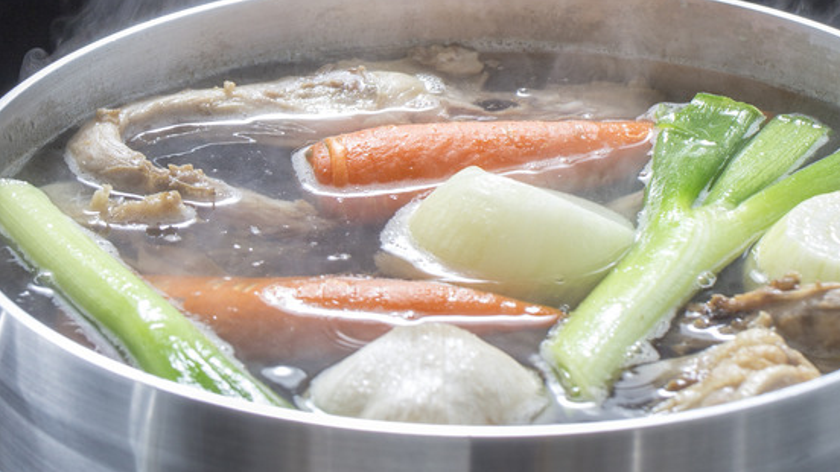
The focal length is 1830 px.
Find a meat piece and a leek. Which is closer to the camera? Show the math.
Meat piece: pixel (229, 104), depth ≈ 63.6 cm
Leek: pixel (700, 223), depth ≈ 55.4 cm
Depths: 55.4 < 63.6
Closer to the camera: leek
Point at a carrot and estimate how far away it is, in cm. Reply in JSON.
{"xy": [337, 309], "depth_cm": 51.6}
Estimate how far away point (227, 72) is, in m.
0.679
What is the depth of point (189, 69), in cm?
67.0
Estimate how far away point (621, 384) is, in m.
0.488
